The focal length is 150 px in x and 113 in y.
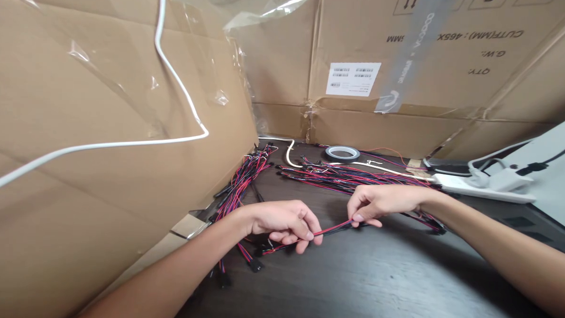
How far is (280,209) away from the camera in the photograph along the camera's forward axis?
0.217 m

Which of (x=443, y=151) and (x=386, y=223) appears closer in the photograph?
(x=386, y=223)

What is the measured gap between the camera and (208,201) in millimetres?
325

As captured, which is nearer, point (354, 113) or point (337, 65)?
point (337, 65)

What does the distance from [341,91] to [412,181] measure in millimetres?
328

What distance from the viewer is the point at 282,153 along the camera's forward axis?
48.5 centimetres

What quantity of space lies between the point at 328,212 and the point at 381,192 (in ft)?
0.418

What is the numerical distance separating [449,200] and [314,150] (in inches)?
13.84

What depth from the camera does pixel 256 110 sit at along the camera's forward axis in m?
0.475

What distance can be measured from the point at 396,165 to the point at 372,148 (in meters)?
0.092

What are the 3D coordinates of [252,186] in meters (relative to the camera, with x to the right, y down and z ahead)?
(-0.071, 0.088, 0.372)

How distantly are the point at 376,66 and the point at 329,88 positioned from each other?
0.102 m

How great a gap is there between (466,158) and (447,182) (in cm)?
17.8

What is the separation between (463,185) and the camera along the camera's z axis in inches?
11.82

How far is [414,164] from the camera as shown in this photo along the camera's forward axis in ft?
1.341

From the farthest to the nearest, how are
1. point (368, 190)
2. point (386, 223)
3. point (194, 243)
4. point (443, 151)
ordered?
point (443, 151)
point (386, 223)
point (368, 190)
point (194, 243)

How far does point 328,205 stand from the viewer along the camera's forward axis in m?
0.310

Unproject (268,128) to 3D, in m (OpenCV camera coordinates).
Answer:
(-0.048, -0.145, 0.535)

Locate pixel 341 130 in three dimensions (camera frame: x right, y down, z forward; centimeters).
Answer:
(17.8, -11.4, 43.0)

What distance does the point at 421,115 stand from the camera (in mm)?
313

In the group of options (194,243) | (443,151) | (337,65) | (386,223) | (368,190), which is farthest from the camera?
(443,151)

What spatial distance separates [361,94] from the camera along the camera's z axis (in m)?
0.327
